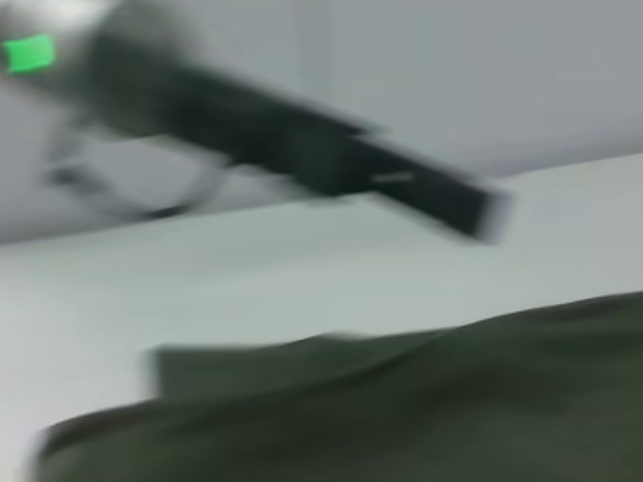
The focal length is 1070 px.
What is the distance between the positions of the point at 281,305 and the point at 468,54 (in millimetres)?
353

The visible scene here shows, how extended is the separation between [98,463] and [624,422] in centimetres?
25.1

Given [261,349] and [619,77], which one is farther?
[619,77]

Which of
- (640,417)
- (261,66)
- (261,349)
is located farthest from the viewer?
(261,66)

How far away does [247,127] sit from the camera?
1.305 feet

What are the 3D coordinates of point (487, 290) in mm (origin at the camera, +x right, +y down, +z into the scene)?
(108, 32, 711)

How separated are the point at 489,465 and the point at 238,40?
1.579 feet

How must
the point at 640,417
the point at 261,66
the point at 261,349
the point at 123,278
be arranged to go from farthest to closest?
the point at 261,66 → the point at 123,278 → the point at 261,349 → the point at 640,417

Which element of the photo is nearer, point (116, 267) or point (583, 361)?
point (583, 361)

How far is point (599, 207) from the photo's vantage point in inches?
34.39

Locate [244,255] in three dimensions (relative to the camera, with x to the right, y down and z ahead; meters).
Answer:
(-0.057, 0.011, 0.795)

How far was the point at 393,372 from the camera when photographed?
57.5 cm

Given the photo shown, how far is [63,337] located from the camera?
2.193ft

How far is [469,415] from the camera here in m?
0.536

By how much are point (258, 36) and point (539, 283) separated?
0.317m

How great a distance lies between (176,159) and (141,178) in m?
0.034

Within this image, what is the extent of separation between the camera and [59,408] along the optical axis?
22.88 inches

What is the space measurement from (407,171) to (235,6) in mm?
506

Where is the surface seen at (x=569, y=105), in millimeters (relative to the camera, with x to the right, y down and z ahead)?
(225, -123, 997)

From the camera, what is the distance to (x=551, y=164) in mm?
1007

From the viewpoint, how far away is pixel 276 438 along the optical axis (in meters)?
0.519

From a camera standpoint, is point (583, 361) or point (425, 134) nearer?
point (583, 361)

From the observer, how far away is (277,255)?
0.792m
